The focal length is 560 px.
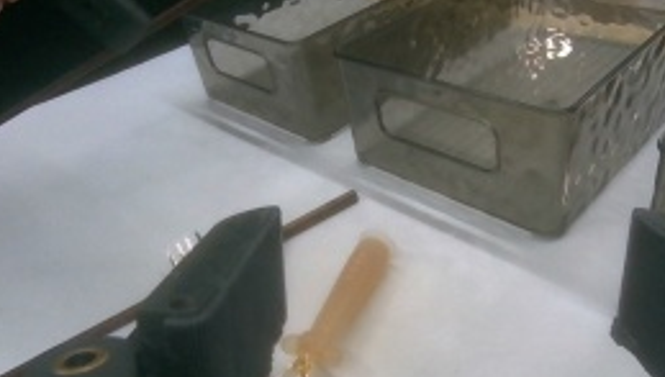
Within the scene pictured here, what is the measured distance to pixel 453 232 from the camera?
0.990 feet

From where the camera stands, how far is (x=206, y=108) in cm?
48.3

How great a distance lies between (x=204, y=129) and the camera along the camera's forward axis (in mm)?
453

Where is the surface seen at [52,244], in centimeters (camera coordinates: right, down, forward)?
(-16.9, 3.5, 36.4)

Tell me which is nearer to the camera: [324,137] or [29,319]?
[29,319]

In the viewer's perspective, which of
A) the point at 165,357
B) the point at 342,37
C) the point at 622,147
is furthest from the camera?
the point at 342,37

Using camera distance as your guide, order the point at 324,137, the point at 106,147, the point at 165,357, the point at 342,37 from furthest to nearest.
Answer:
the point at 106,147
the point at 324,137
the point at 342,37
the point at 165,357

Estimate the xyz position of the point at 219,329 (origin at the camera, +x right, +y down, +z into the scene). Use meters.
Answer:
(-0.014, 0.018, 0.073)

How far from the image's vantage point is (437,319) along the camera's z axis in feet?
0.836

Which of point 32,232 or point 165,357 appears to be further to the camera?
point 32,232

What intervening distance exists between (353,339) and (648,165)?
0.677 feet

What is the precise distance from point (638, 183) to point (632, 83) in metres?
0.061

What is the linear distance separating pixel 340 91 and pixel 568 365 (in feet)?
0.804

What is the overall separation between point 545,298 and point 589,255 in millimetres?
38

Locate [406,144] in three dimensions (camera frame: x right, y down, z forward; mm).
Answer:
(45, -26, 327)

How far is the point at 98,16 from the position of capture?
31.2 cm

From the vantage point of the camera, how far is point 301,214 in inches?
13.46

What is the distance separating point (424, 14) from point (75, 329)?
11.13 inches

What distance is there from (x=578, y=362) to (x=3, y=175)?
1.387ft

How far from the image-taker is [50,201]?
408 millimetres

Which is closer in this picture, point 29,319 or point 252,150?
point 29,319

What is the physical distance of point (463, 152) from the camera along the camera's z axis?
1.019 feet

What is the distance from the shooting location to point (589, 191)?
284mm
